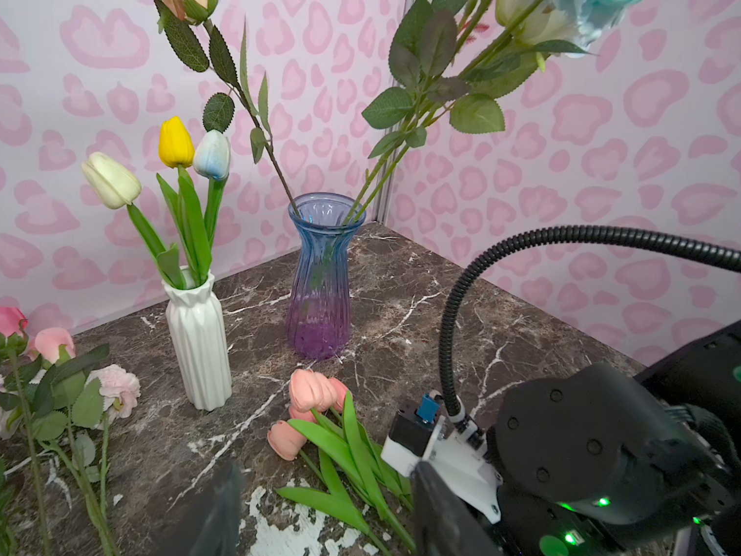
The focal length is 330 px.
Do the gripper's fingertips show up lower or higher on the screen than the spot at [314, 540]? In the picture, the gripper's fingertips appear higher than the spot at [314, 540].
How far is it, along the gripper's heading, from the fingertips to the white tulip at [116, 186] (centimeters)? Roughly 21.5 cm ahead of the tips.
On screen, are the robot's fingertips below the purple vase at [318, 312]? Yes.
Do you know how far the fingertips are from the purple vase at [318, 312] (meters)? That's about 0.378 m.
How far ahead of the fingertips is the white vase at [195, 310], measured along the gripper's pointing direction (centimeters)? Around 24.5 cm forward.
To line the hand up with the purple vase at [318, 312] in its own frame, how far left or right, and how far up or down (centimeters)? Shift 1.1 cm left and 15.0 cm down.
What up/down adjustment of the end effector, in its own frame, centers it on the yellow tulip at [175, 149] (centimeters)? Shift 5.9 cm up.
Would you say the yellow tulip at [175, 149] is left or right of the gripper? left
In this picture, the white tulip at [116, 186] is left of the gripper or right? Should be left.
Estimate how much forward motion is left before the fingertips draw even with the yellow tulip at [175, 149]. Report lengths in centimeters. 28.2 cm.
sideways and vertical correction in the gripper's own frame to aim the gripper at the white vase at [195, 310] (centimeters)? The gripper should go 14.1 cm left and 8.8 cm down.
